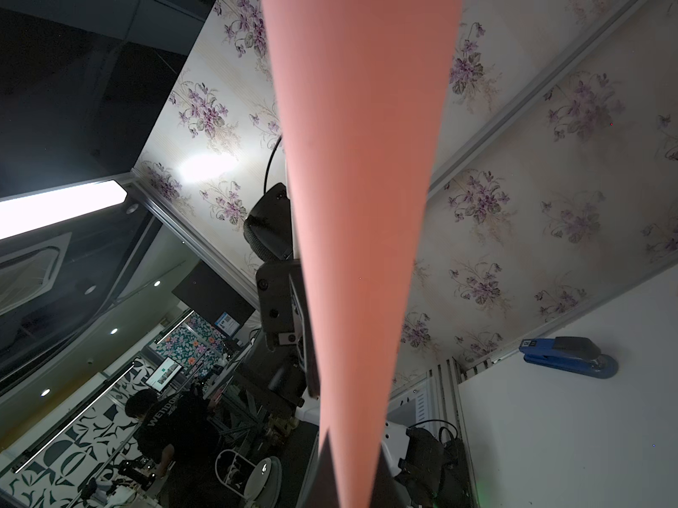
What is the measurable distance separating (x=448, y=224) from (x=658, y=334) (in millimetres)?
379

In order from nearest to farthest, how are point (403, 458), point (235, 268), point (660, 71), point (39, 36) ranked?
point (403, 458) < point (660, 71) < point (235, 268) < point (39, 36)

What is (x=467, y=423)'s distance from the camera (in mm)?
602

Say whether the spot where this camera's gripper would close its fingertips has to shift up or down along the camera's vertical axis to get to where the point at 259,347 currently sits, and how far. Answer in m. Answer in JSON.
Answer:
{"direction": "down", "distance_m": 0.084}

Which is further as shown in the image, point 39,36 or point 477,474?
point 39,36

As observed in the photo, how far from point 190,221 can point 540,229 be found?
0.864m

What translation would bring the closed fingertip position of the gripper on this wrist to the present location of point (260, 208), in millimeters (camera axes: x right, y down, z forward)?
(-81, -92, 192)

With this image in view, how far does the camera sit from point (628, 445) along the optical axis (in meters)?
0.385

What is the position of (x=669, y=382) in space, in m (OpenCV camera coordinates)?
(0.472, 0.171, 0.395)

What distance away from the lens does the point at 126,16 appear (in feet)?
6.682

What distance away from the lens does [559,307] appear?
0.660 m

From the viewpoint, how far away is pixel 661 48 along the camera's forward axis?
1.512 feet

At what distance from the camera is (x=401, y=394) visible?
0.839 m

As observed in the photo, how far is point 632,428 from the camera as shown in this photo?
39.3 cm

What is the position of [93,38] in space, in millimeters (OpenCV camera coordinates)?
(-1803, -1478, 2135)

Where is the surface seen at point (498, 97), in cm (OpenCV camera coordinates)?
(30.7, -28.2, 53.9)

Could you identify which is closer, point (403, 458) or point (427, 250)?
point (403, 458)

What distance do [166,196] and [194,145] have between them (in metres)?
0.166

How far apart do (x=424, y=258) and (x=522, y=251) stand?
0.213 m

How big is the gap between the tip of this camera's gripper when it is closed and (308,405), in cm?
42.9

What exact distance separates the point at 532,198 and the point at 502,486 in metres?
0.505

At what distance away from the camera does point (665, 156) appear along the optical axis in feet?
1.681

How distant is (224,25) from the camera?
0.586 meters

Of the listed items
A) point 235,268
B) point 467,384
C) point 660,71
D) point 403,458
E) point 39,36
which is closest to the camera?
point 403,458

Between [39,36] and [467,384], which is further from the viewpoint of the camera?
[39,36]

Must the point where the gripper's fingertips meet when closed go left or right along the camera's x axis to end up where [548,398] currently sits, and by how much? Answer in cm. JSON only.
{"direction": "right", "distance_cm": 37.7}

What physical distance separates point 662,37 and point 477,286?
0.511 meters
